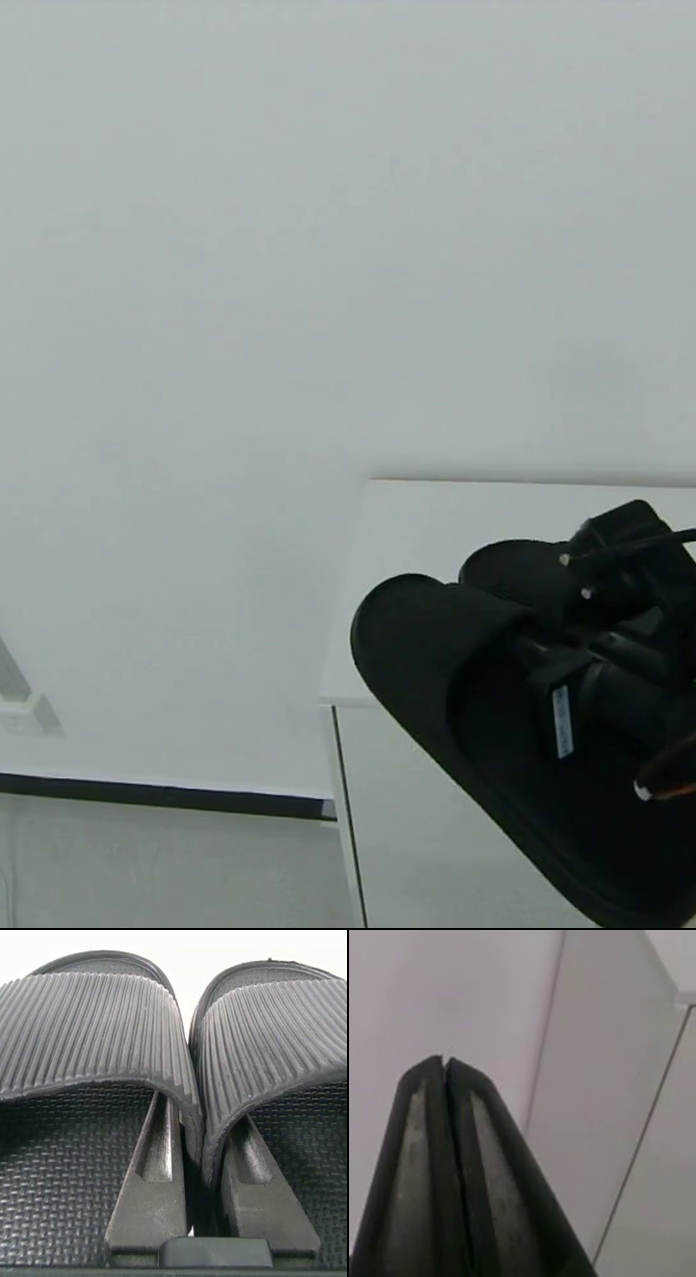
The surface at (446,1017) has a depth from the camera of seven hundred fifty-one millimetres.
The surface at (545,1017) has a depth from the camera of seven hundred seventy millimetres.
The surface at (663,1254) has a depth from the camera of five hundred ninety-one millimetres.
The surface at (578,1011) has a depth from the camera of six hundred forty-seven millimetres.
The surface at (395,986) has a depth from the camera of seven hundred eleven millimetres.
